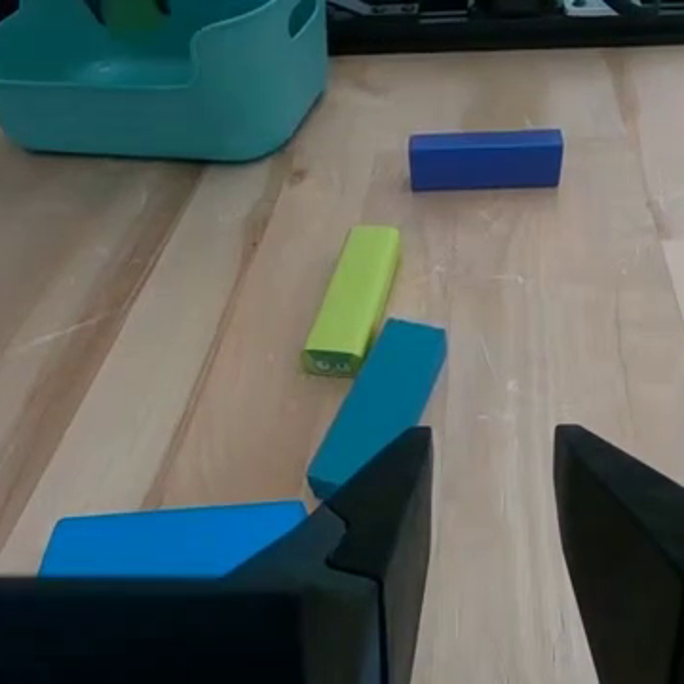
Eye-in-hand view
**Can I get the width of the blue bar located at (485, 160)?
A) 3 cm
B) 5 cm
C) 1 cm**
A

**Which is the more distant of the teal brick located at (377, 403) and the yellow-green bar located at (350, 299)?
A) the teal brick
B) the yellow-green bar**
B

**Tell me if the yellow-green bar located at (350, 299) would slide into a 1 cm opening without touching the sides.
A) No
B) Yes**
A

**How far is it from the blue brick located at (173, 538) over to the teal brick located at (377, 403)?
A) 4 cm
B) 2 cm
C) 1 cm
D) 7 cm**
D

